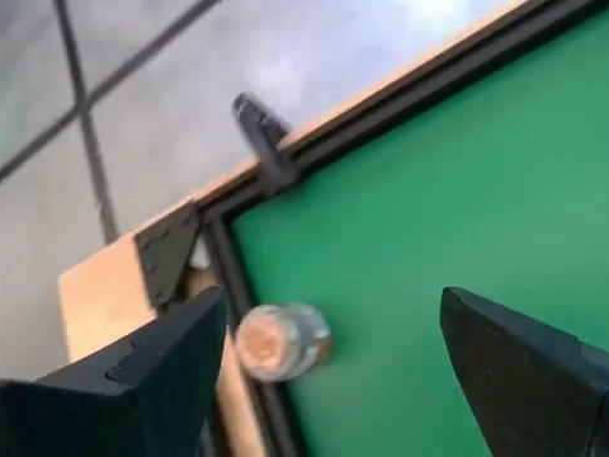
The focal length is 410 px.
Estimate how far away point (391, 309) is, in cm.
24.1
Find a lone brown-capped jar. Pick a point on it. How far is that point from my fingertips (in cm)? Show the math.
Where the fingertips would meet: at (322, 304), depth ~ 11.0 cm
Lone brown-capped jar: at (279, 340), depth ~ 21.1 cm
Forward = object depth - fingertip depth = 21.1 - 11.0 = 10.1 cm
Right of the fingertips ~ -1.2 cm
Down from the fingertips ~ 3.7 cm
Straight-line distance = sqrt(forward**2 + right**2 + down**2) = sqrt(10.1**2 + (-1.2)**2 + 3.7**2) = 10.8 cm
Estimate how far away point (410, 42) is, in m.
0.271
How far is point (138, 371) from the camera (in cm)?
6.2
